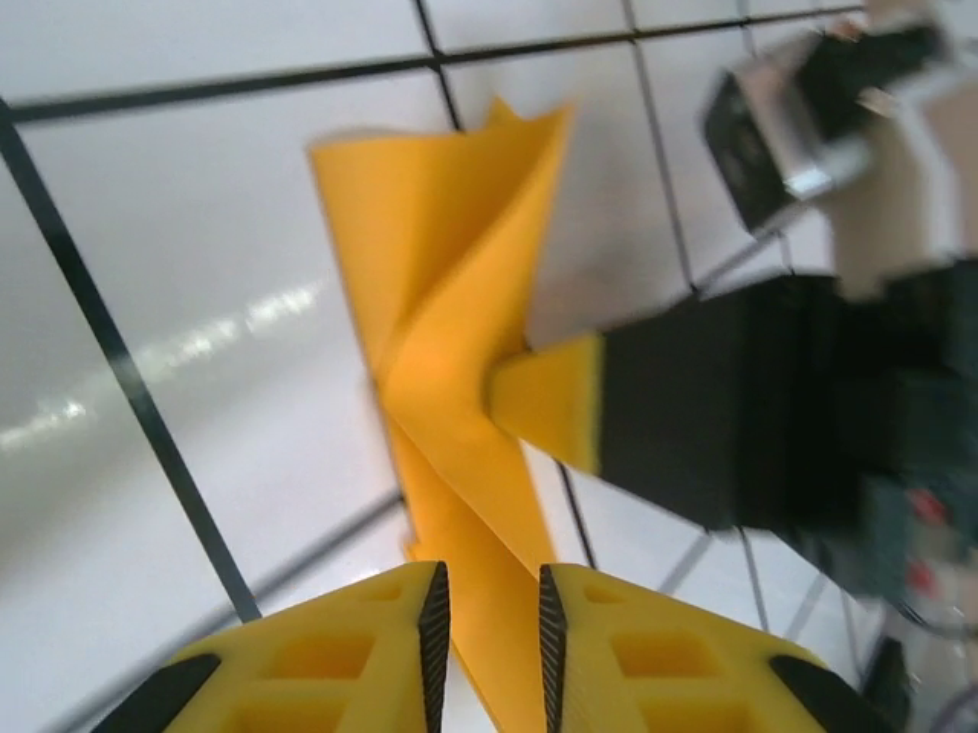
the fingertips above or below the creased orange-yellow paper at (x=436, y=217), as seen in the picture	below
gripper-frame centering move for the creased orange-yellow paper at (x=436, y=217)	left: 15 millimetres and up: 38 millimetres
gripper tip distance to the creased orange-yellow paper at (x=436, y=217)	98 millimetres
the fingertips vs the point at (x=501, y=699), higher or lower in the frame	higher
